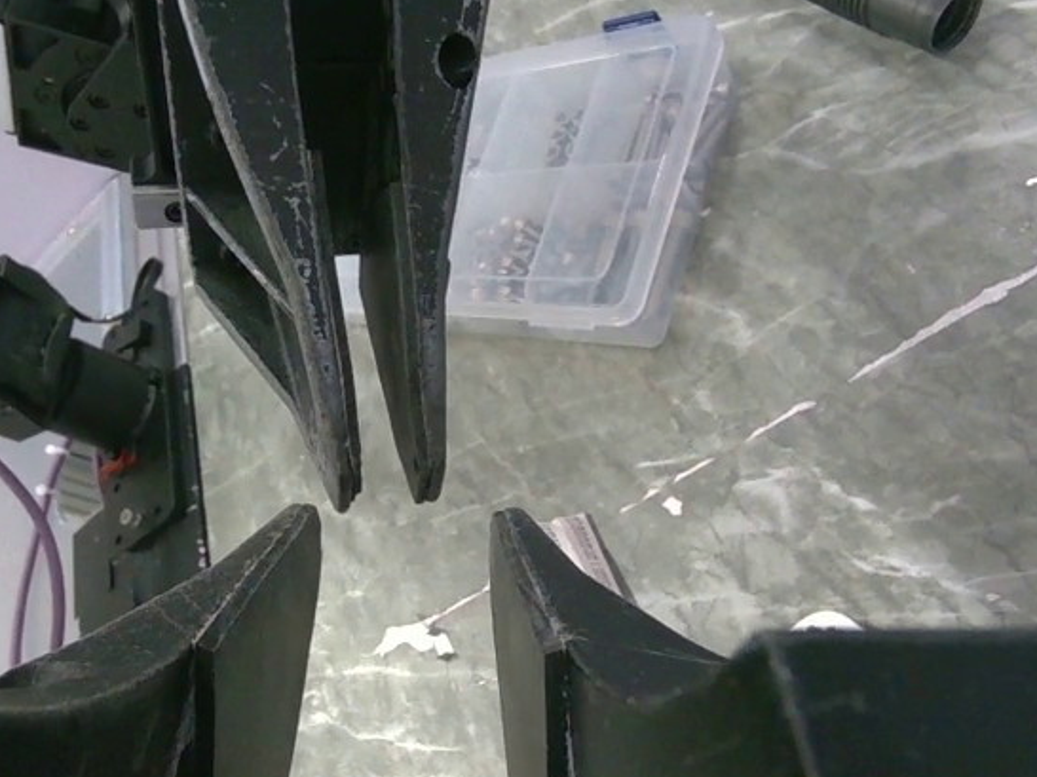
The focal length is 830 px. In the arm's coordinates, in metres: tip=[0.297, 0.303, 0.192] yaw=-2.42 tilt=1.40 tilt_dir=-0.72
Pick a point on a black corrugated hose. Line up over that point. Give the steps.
Black corrugated hose: at (922, 21)
Where the gripper would land: (743, 676)
Gap right in the image: about 0.113 m
Gap up in the image: about 0.213 m
Image right, in the arm's axes = (cos(yaw), sin(yaw)) = (cos(-2.42), sin(-2.42)) = (-0.751, -0.661)
Image up, in the arm's axes = (-sin(yaw), cos(yaw)) = (0.661, -0.751)
Move = gap right * image right + gap up * image up = 0.113 * (-0.751, -0.661) + 0.213 * (0.661, -0.751) = (0.056, -0.235) m
Goal = tip + move = (0.297, 0.303) + (0.056, -0.235) = (0.353, 0.068) m
Length of the move = sqrt(0.056^2 + (-0.235)^2) = 0.242 m
Lined up before moving (within 0.02 m)? 0.242 >= 0.02, so no
